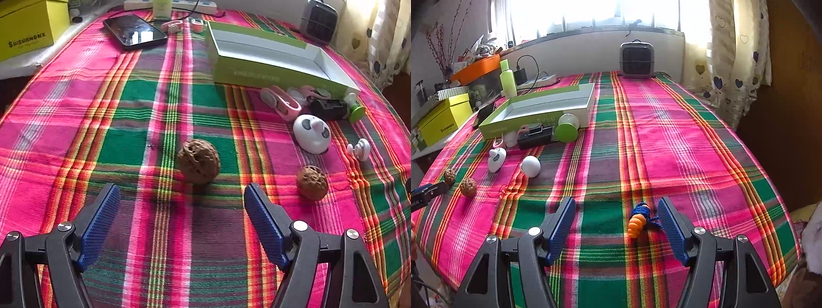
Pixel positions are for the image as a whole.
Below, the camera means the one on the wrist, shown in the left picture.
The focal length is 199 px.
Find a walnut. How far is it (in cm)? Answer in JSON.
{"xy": [199, 161], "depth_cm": 12.8}
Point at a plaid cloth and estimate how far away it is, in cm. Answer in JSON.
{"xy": [59, 140], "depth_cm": 15.6}
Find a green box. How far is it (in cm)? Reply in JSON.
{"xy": [249, 72], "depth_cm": 21.1}
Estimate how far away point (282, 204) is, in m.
0.130
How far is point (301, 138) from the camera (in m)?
0.167
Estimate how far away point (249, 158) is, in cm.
15.8
